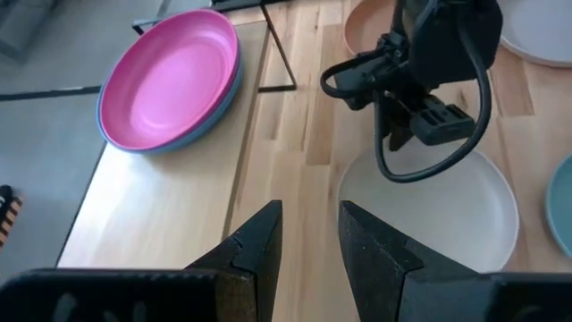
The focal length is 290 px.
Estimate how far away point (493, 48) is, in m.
0.21
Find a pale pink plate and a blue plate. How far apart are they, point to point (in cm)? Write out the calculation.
Pale pink plate: pixel (170, 81), depth ~ 36.0 cm
Blue plate: pixel (559, 192), depth ~ 32.8 cm
Gap across the image ~ 47.7 cm
Depth gap = 36.0 - 32.8 = 3.2 cm
Straight-line distance = sqrt(gap across the image**2 + depth gap**2) = sqrt(47.7**2 + 3.2**2) = 47.8 cm
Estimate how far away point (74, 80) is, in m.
2.41
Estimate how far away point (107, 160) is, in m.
0.36
